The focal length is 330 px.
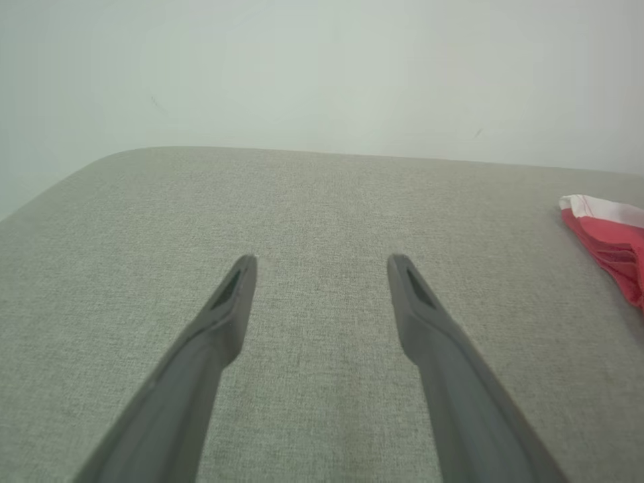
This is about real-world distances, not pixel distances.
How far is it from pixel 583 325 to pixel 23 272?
413 millimetres

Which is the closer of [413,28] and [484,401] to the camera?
[484,401]

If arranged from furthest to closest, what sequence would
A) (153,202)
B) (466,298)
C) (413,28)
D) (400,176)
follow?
(413,28), (400,176), (153,202), (466,298)

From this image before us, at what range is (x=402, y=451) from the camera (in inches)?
6.07

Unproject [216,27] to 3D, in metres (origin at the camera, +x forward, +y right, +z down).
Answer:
(0.552, -0.178, -0.361)

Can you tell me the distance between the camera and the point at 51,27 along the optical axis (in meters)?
0.553

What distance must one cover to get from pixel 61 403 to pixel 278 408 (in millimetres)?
118

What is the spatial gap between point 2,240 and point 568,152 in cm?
87.0

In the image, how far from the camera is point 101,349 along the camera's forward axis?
0.627ft

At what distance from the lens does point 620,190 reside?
0.385m

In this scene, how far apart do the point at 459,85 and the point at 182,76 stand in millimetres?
498

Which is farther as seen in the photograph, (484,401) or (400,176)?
(400,176)

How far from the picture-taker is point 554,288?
0.236 metres

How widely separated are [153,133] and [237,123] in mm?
173

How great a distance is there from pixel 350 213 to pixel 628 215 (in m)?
0.244

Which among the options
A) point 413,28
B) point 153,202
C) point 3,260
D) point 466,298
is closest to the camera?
point 466,298

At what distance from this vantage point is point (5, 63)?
584mm

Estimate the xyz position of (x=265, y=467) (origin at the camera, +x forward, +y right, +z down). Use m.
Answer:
(0.149, -0.027, 0.108)

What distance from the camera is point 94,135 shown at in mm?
653

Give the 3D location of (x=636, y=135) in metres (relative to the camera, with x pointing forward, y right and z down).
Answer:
(0.609, 0.603, -0.204)

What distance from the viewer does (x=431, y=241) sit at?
0.274 m

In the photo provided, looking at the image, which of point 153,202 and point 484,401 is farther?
point 153,202

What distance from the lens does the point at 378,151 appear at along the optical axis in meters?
0.647
